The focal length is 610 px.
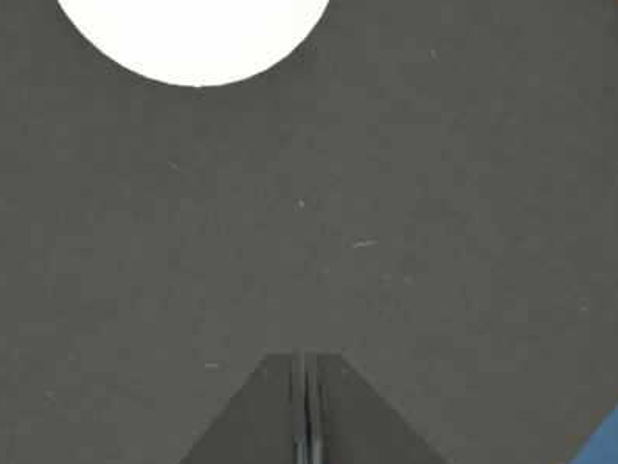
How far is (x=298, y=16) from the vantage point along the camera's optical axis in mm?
299

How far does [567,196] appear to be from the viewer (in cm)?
38.7

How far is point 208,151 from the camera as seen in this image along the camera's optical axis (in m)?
0.35

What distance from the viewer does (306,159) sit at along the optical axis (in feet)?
1.18

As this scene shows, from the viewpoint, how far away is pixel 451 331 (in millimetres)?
431

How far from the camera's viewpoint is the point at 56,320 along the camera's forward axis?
0.40 m

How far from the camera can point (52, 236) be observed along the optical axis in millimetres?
368

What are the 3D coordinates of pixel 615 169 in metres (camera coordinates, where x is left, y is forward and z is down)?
(-0.190, 0.381, -0.039)

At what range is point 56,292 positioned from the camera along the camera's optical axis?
1.271 ft

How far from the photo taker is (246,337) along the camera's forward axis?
1.370ft
